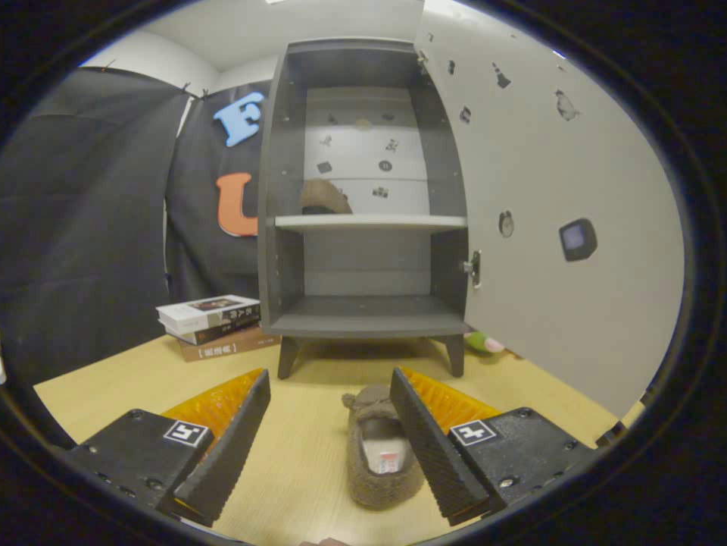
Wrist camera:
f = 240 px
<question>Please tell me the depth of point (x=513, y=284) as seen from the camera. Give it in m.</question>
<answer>It's about 0.277 meters away.</answer>
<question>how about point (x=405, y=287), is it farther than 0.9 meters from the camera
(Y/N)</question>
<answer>N.</answer>
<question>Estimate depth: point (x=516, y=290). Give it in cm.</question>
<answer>Looks like 27.2 centimeters.</answer>
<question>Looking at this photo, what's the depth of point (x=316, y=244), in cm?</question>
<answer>62.8 centimeters or so.</answer>
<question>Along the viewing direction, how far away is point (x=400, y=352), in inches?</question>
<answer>It's 22.6 inches away.</answer>
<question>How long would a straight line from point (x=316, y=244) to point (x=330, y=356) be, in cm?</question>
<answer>32.5 centimeters or so.</answer>
